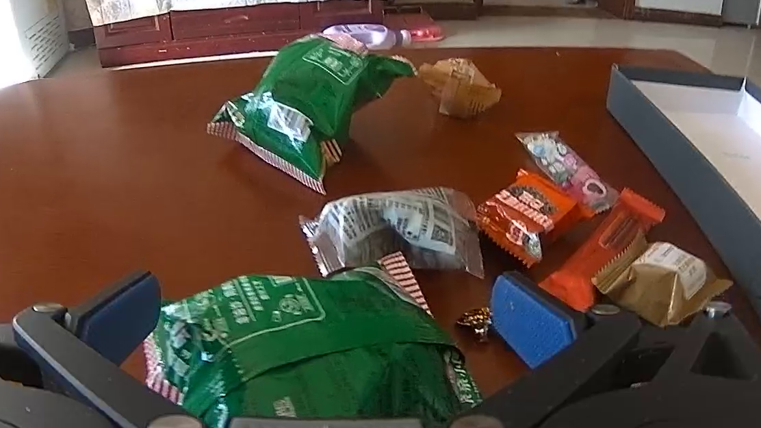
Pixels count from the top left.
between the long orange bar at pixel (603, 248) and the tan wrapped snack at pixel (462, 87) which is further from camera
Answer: tan wrapped snack
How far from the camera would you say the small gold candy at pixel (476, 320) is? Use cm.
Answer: 23.0
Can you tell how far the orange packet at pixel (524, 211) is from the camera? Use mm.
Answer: 275
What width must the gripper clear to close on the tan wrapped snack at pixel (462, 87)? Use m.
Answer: 0.043
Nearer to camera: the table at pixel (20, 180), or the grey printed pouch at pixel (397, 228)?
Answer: grey printed pouch
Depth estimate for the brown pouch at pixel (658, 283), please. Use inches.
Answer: 8.3
